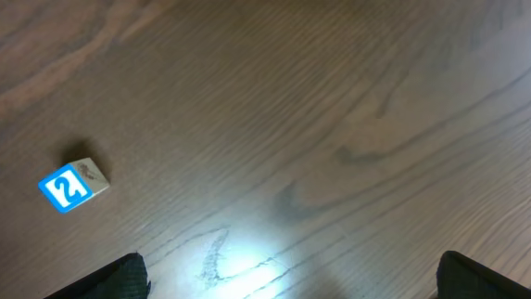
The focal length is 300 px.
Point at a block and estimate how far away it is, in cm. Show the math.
Position in the image: (77, 182)
Opposite edges: (63, 167), (84, 201)
Span in pixels = √((84 - 63)² + (201 - 167)²) = 40 px
Physical span ≈ 2.9 cm
Depth = focal length · physical span / span in pixels = 300 · 2.9 / 40 = 21.8 cm
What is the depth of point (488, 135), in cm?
29.8
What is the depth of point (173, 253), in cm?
27.9
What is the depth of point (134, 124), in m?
0.26
